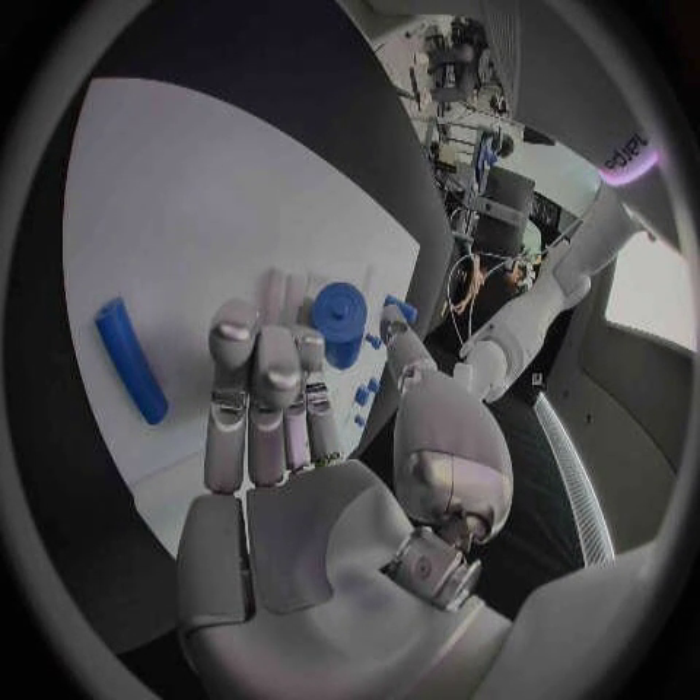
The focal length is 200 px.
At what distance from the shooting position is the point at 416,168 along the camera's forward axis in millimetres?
212

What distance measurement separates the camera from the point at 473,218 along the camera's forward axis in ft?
3.311

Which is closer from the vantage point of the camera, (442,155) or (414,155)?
(414,155)

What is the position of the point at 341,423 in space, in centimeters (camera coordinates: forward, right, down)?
(30.6, -0.5, 9.6)

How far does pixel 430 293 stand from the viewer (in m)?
0.503

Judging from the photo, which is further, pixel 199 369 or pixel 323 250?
pixel 323 250

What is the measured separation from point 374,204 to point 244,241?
0.133 meters

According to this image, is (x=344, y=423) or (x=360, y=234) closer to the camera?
(x=360, y=234)

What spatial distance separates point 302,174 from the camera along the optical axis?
107 millimetres

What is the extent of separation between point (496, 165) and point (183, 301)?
155.6cm

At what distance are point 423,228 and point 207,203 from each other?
32.4 centimetres

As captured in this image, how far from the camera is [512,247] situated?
0.832m

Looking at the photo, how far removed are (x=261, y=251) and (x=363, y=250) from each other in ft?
0.362

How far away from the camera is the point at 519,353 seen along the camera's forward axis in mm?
282

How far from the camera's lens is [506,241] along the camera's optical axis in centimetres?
85.4

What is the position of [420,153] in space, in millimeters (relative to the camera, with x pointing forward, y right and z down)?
(206, 103, -213)

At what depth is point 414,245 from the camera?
11.47 inches
